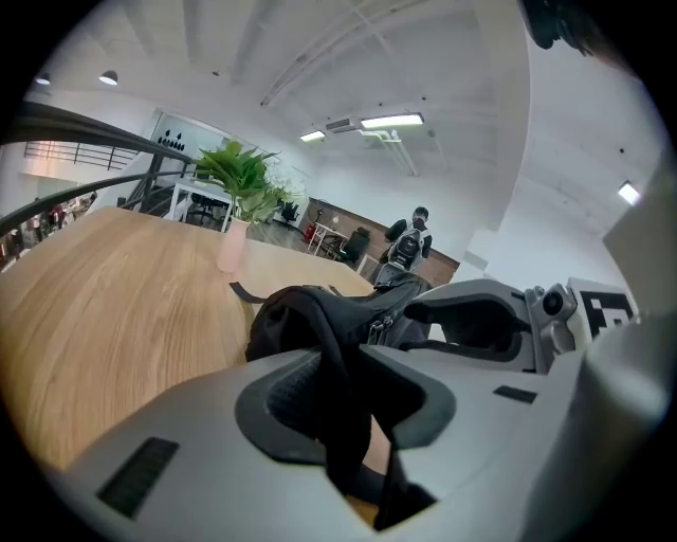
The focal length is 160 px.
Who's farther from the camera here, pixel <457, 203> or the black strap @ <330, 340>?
It would be pixel <457, 203>.

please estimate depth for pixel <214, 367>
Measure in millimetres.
About 148 mm.

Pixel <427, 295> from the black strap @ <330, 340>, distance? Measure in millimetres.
About 87 mm.

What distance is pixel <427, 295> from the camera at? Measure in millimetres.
It's roughly 122 mm from the lens.

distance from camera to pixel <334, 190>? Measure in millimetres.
I'd say 4476 mm.

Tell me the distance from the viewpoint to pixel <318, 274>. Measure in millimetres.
Approximately 629 mm.

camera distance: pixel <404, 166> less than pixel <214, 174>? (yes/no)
no

